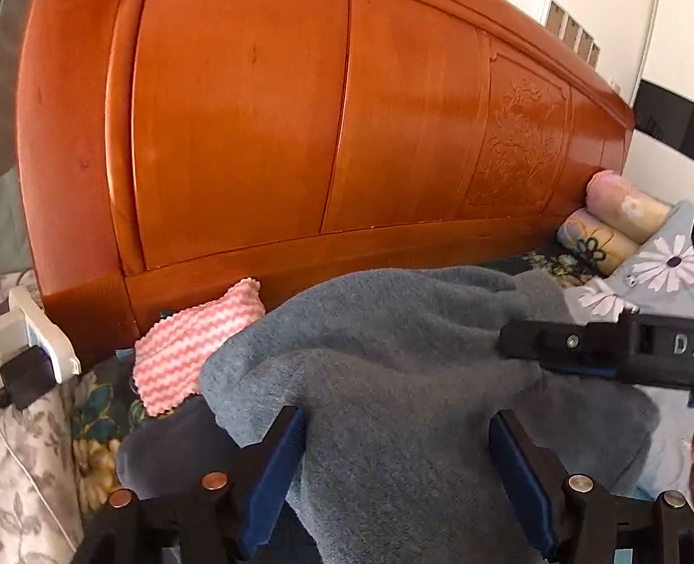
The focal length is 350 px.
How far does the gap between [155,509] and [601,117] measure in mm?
1244

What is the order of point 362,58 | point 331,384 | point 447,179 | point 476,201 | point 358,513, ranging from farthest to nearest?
point 476,201
point 447,179
point 362,58
point 331,384
point 358,513

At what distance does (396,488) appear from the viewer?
0.325ft

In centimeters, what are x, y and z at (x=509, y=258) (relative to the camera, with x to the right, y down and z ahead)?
(42.7, -7.1, 84.8)

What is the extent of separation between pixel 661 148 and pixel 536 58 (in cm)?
116.4

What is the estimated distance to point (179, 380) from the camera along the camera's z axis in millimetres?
383

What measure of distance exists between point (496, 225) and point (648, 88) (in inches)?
54.56

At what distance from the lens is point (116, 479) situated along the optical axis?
0.873 ft

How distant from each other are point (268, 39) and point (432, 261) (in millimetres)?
524

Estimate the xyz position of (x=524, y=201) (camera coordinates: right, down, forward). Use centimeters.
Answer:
(42.8, -20.9, 75.8)

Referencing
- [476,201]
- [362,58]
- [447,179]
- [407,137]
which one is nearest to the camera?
[362,58]

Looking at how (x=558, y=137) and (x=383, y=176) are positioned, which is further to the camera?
(x=558, y=137)

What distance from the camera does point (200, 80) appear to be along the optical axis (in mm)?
316

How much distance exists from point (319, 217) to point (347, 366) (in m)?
0.397

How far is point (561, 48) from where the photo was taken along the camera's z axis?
22.99 inches

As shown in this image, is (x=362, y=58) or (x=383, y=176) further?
(x=383, y=176)

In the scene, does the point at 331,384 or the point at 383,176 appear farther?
the point at 383,176

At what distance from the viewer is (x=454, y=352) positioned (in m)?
0.155

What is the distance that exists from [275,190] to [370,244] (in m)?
0.211

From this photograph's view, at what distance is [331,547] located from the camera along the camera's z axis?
88mm

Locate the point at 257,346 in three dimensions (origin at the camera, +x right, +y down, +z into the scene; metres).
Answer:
(-0.042, 0.029, 0.157)

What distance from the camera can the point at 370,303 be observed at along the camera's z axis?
16.2cm

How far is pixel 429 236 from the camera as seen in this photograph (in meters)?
0.654
